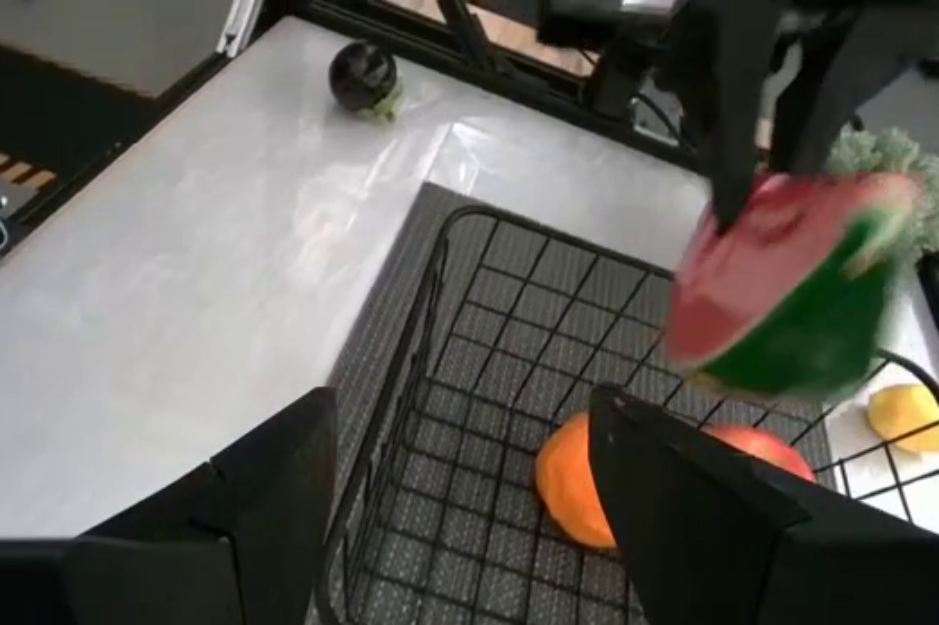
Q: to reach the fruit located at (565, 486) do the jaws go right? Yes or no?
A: yes
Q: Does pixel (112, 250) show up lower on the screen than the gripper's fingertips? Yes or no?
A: No.
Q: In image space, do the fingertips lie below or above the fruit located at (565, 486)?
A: The fingertips appear above the fruit located at (565, 486) in the 2D image.
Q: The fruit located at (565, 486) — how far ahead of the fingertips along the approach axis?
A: The fruit located at (565, 486): 164 mm.
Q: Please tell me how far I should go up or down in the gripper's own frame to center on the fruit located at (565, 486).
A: I'd say 138 mm down.
